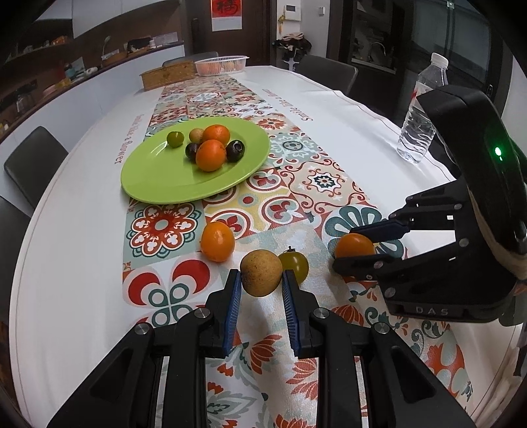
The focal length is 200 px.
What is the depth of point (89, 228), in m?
0.198
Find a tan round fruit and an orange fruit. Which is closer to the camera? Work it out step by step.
Tan round fruit: at (260, 266), depth ≈ 11.4 cm
Orange fruit: at (216, 243), depth ≈ 16.0 cm
Comparison: 11.4 < 16.0
Answer: tan round fruit
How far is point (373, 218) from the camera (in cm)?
20.6
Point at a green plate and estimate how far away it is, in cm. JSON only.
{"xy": [158, 173], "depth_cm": 24.8}
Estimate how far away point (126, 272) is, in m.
0.164
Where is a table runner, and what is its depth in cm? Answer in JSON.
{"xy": [300, 201], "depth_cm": 21.9}
